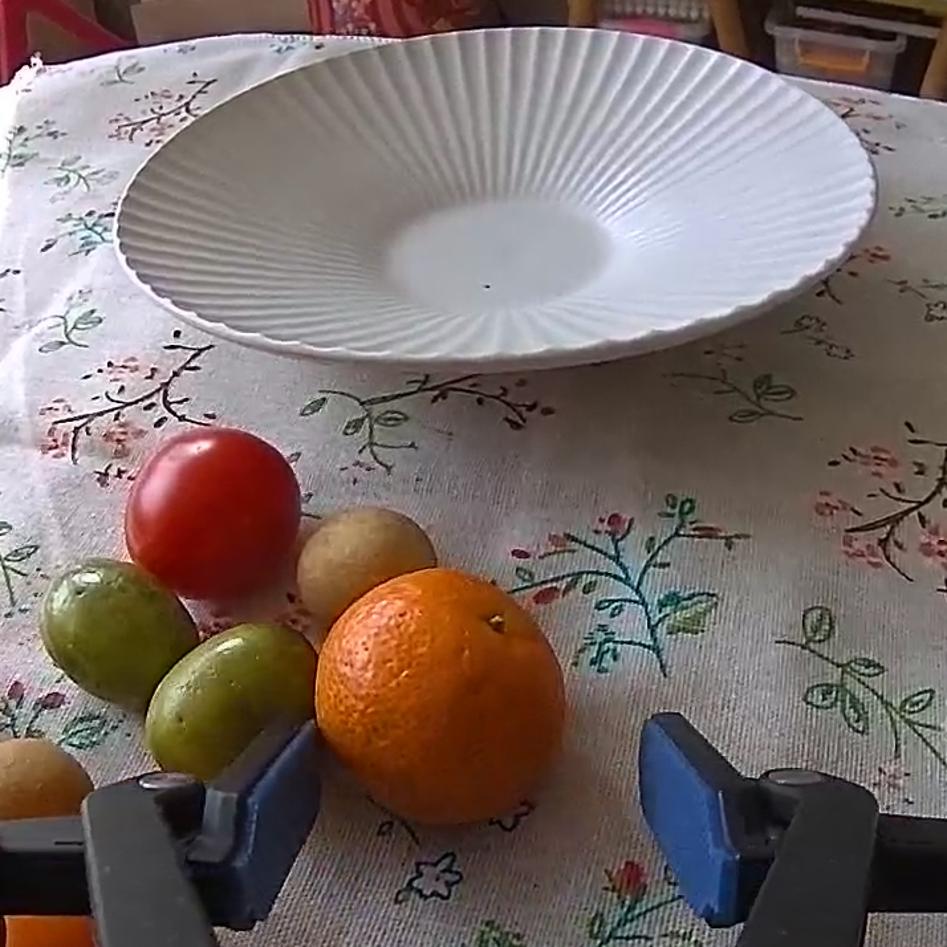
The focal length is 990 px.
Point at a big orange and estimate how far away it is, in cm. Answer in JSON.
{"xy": [442, 683], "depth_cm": 15.0}
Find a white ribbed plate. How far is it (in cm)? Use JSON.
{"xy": [494, 199], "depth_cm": 31.1}
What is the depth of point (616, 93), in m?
0.32
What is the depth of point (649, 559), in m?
0.20
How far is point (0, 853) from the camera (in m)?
0.08
